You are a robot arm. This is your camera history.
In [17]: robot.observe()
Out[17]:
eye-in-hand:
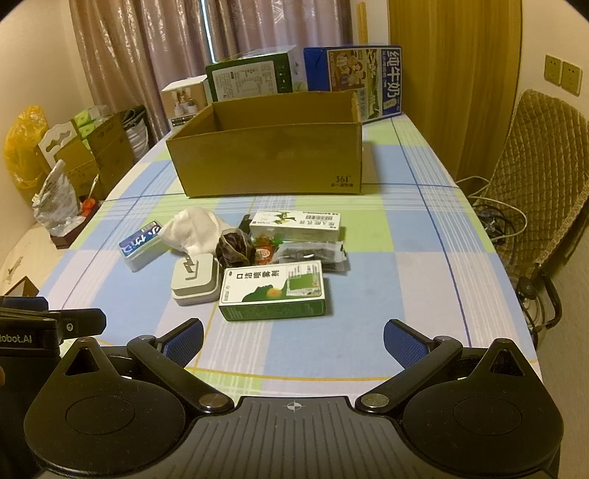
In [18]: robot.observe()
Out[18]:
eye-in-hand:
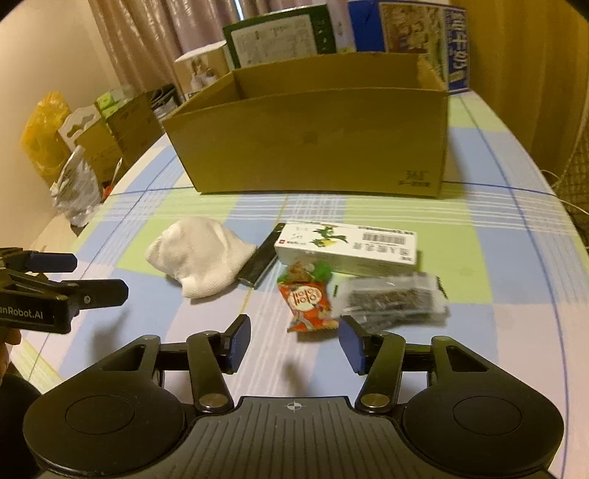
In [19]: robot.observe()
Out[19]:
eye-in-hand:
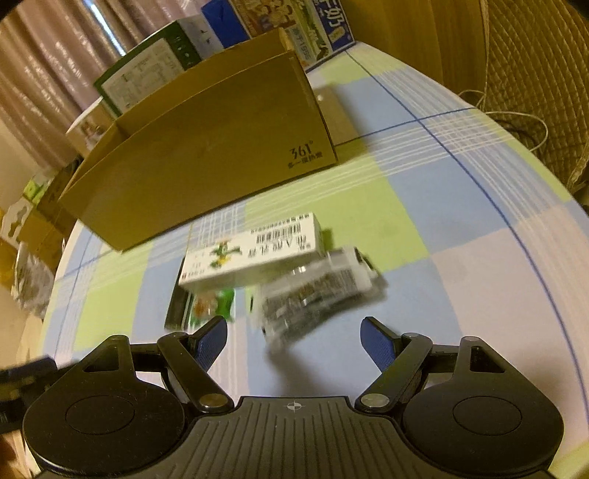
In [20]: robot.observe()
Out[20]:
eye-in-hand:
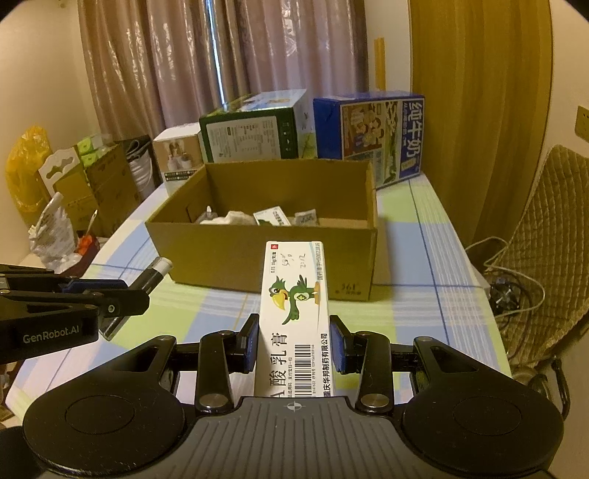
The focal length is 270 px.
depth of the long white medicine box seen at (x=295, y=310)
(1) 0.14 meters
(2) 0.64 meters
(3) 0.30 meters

1

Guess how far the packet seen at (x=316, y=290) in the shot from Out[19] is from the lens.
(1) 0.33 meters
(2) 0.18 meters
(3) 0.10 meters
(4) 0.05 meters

2

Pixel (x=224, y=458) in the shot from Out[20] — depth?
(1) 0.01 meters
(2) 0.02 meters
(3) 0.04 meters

3

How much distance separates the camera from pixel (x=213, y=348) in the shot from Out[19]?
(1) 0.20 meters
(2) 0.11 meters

2

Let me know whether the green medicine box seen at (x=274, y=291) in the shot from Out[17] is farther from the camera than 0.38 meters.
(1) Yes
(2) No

2

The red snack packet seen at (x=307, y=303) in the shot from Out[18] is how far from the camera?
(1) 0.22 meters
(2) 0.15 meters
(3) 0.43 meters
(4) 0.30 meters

1

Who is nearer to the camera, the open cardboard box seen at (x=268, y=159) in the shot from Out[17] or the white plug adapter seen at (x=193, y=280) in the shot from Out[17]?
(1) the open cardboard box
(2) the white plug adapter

2

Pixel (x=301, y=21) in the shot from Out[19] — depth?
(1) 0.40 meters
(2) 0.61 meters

1

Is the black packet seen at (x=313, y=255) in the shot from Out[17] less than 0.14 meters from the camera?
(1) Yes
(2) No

2

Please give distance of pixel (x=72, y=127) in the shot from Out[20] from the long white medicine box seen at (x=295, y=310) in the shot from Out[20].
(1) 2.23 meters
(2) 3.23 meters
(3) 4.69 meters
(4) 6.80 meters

1

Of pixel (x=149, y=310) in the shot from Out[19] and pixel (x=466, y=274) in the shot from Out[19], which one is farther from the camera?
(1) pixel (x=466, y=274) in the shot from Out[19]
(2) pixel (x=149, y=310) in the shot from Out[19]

2

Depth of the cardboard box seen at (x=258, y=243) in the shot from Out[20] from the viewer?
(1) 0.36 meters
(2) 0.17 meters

1

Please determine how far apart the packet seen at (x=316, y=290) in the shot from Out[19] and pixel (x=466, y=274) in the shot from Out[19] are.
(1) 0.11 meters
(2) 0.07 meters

1

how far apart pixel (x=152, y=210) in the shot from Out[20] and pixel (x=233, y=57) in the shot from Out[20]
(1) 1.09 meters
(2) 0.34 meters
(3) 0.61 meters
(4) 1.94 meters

1

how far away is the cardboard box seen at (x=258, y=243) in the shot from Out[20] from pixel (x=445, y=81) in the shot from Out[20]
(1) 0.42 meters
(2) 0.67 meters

2

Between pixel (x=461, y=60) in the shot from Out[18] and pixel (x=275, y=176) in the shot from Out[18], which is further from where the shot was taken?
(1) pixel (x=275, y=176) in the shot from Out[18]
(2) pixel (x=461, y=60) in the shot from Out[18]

2

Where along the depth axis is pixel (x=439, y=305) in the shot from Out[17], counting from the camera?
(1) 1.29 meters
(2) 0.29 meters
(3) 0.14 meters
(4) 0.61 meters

2

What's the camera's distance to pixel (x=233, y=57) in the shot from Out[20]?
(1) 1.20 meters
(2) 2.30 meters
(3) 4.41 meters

1

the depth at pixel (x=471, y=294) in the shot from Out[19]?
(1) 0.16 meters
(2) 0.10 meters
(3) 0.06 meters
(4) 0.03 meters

1

